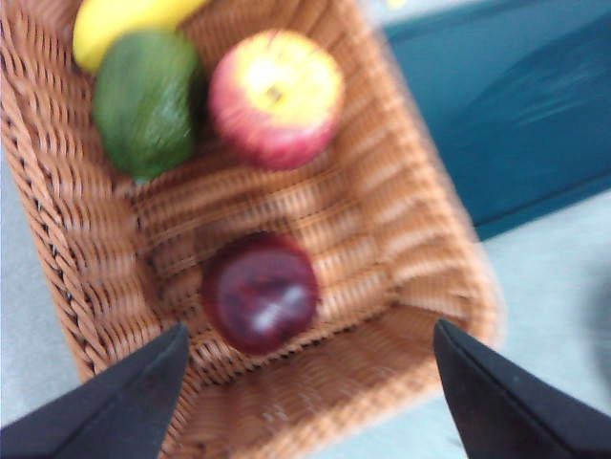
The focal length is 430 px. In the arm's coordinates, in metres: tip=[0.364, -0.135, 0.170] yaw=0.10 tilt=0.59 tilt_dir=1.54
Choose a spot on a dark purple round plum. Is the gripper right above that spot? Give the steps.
Dark purple round plum: at (261, 292)
Where the gripper would land: (300, 333)
Error right in the picture ~ -0.019 m
Error up in the picture ~ 0.018 m
Picture right, in the arm's axes = (cos(yaw), sin(yaw)) = (cos(0.10), sin(0.10)) = (0.995, 0.100)
Picture up, in the arm's axes = (-sin(yaw), cos(yaw)) = (-0.100, 0.995)
Move = error right * picture right + error up * picture up = -0.019 * (0.995, 0.100) + 0.018 * (-0.100, 0.995) = (-0.021, 0.016) m
New position = tip + move = (0.364, -0.135) + (-0.021, 0.016) = (0.343, -0.119) m
Distance to move = sqrt((-0.021)**2 + 0.016**2) = 0.026 m
Lined up (within 0.02 m)? 0.026 >= 0.02, so no
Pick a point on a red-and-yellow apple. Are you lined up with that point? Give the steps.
Red-and-yellow apple: at (275, 95)
Where the gripper would land: (300, 333)
Error right in the picture ~ -0.013 m
Error up in the picture ~ 0.112 m
Picture right, in the arm's axes = (cos(yaw), sin(yaw)) = (cos(0.10), sin(0.10)) = (0.995, 0.100)
Picture up, in the arm's axes = (-sin(yaw), cos(yaw)) = (-0.100, 0.995)
Move = error right * picture right + error up * picture up = -0.013 * (0.995, 0.100) + 0.112 * (-0.100, 0.995) = (-0.024, 0.110) m
New position = tip + move = (0.364, -0.135) + (-0.024, 0.110) = (0.340, -0.025) m
Distance to move = sqrt((-0.024)**2 + 0.110**2) = 0.113 m
Lined up (within 0.02 m)? 0.113 >= 0.02, so no
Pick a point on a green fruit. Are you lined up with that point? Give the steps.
Green fruit: at (146, 100)
Where the gripper would land: (300, 333)
Error right in the picture ~ -0.076 m
Error up in the picture ~ 0.112 m
Picture right, in the arm's axes = (cos(yaw), sin(yaw)) = (cos(0.10), sin(0.10)) = (0.995, 0.100)
Picture up, in the arm's axes = (-sin(yaw), cos(yaw)) = (-0.100, 0.995)
Move = error right * picture right + error up * picture up = -0.076 * (0.995, 0.100) + 0.112 * (-0.100, 0.995) = (-0.087, 0.104) m
New position = tip + move = (0.364, -0.135) + (-0.087, 0.104) = (0.277, -0.031) m
Distance to move = sqrt((-0.087)**2 + 0.104**2) = 0.136 m
Lined up (within 0.02 m)? 0.136 >= 0.02, so no
